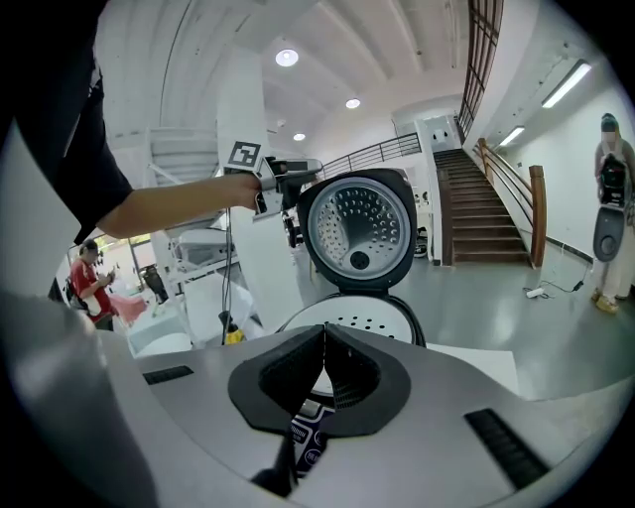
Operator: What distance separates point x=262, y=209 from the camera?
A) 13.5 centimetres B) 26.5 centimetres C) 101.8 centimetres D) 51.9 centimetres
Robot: B
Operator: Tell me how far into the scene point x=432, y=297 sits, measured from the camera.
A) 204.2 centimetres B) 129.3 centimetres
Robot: B
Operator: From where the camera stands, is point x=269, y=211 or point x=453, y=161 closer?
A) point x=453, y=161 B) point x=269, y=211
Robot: B
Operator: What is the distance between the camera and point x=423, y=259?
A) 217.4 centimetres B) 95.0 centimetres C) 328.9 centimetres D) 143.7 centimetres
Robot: A
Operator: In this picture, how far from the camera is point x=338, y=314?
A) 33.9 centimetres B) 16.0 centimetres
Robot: A
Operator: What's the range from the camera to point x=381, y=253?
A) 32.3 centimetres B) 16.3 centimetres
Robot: A
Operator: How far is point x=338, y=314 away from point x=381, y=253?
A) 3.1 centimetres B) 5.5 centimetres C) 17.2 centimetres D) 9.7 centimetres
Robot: C
